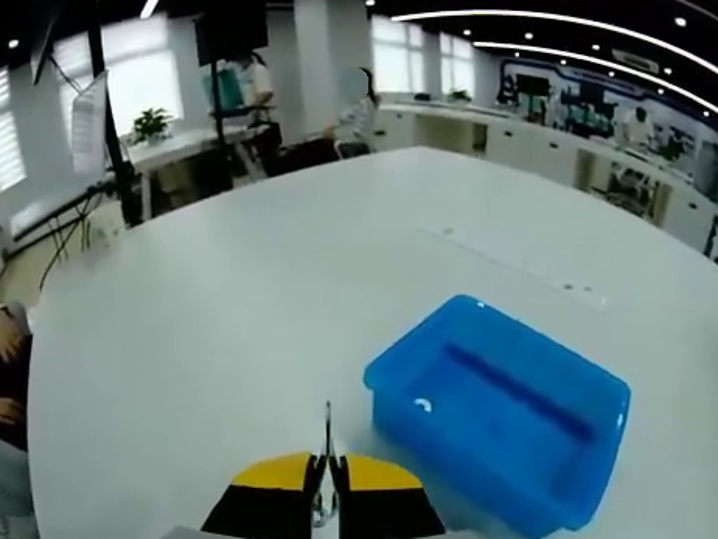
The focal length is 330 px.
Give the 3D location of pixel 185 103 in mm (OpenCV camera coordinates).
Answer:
(-2175, -2240, 3472)

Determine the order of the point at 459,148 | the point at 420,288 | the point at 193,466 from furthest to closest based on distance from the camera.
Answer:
the point at 459,148, the point at 420,288, the point at 193,466

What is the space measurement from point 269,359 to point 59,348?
10.87 inches

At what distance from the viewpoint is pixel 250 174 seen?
7.282 feet

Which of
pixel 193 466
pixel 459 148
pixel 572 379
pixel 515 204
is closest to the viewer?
pixel 193 466

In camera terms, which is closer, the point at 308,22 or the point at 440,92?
the point at 308,22

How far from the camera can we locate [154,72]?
2986 millimetres

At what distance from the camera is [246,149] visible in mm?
2127

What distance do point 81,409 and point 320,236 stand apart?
1.242 feet

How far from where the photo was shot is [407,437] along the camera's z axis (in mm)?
190

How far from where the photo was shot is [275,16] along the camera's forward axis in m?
3.600

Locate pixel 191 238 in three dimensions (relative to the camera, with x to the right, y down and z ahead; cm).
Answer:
(-27.3, -5.5, 49.1)

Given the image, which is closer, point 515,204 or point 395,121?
point 515,204

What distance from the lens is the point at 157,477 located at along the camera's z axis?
16.4 centimetres

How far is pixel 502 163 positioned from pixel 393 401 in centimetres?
268.0

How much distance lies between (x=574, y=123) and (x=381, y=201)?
5212 millimetres

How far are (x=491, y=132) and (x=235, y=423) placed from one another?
2.754m

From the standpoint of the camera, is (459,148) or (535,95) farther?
(535,95)

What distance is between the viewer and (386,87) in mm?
5034

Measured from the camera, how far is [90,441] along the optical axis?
0.175 m

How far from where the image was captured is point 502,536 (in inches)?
5.39

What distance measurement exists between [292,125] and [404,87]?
2.212 meters

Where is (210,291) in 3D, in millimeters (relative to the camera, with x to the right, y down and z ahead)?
(-175, 24, 361)
